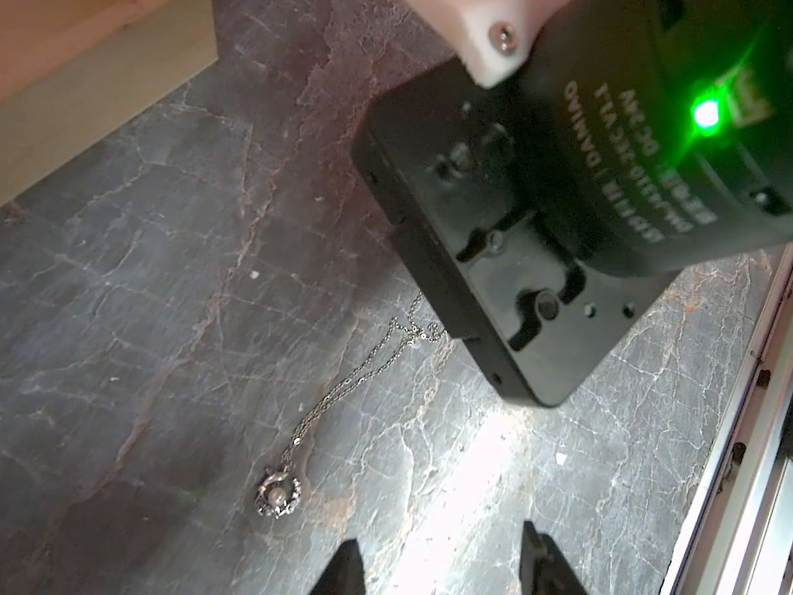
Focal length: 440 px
- Lateral shift needed to align the end effector with the round pendant at column 280, row 495? Round it. Use a full sentence.
- The left-right offset of the round pendant at column 280, row 495 with respect to the end effector is 6 centimeters left.
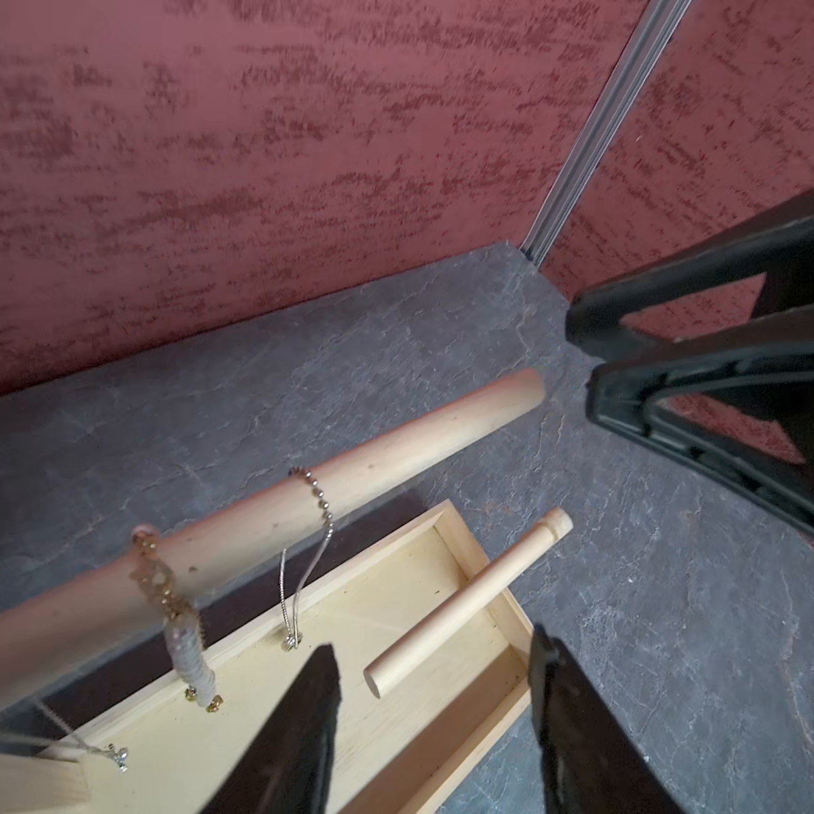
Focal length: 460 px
- Lateral shift needed to align the end effector with the tray at column 398, row 578? Round it. Use a full sentence.
- The left-right offset of the tray at column 398, row 578 with respect to the end effector is 3 centimeters left.
